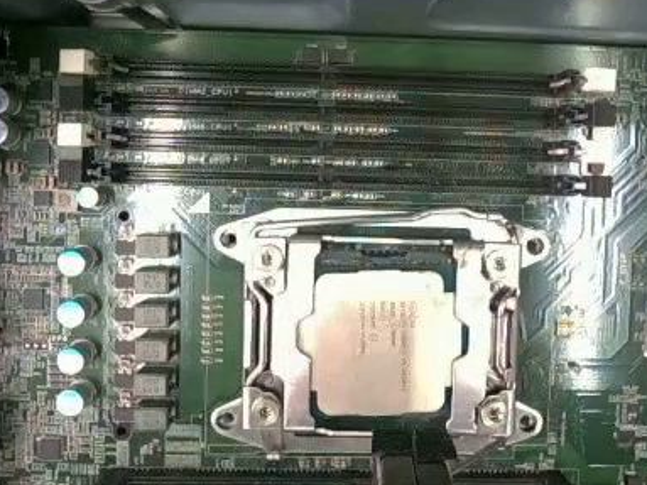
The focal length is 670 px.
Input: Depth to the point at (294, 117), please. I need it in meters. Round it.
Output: 0.20 meters.
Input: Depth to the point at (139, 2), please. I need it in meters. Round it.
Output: Looks like 0.19 meters.
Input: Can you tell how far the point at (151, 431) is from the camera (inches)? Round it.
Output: Maybe 9 inches.
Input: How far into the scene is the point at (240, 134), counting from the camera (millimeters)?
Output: 205 millimeters, roughly.
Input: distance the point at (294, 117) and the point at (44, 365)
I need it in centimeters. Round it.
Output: Around 11 centimeters.
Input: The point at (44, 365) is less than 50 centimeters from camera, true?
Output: Yes.
